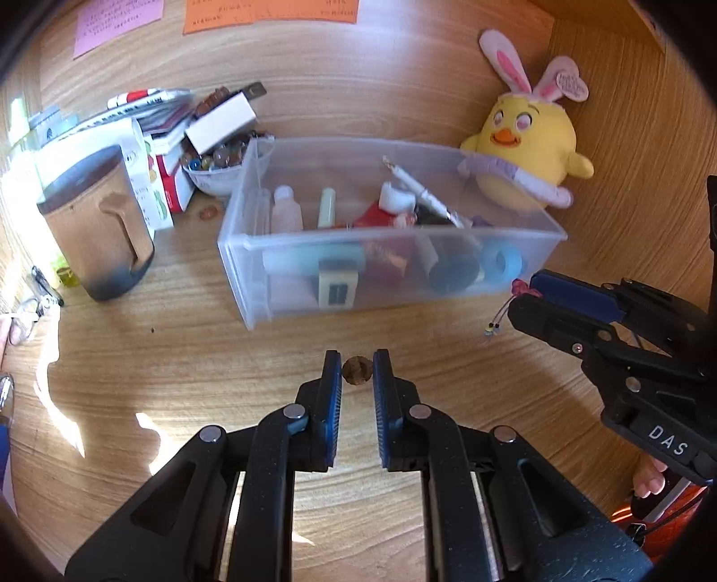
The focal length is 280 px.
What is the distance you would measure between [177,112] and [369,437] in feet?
1.088

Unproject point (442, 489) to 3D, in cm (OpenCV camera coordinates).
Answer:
(1.9, 4.6, 4.8)

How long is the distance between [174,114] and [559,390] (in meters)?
0.434

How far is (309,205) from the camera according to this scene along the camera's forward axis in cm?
28.4

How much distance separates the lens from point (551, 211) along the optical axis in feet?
1.174

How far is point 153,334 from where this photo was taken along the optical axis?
16.4 centimetres

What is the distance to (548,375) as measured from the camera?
0.582ft

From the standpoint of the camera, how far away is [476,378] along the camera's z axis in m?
0.174

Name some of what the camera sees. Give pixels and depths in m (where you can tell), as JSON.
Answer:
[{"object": "clear plastic bin", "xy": [251, 251]}, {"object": "brown mug-like container", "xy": [99, 224]}, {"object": "yellow chick plush", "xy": [524, 143], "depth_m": 0.259}]

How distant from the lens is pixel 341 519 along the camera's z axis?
10.8cm

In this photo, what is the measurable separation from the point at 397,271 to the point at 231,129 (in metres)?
0.225

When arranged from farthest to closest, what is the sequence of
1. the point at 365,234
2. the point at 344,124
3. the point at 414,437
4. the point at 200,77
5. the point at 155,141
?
the point at 344,124 → the point at 200,77 → the point at 155,141 → the point at 365,234 → the point at 414,437

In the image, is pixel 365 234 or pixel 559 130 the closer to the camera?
pixel 365 234

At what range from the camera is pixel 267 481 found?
5.0 cm

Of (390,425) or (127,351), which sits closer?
(390,425)

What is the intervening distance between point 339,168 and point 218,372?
22.4cm

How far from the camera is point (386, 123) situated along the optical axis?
33.8 cm

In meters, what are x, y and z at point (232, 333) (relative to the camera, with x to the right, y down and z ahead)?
(-0.088, 0.031, 0.177)
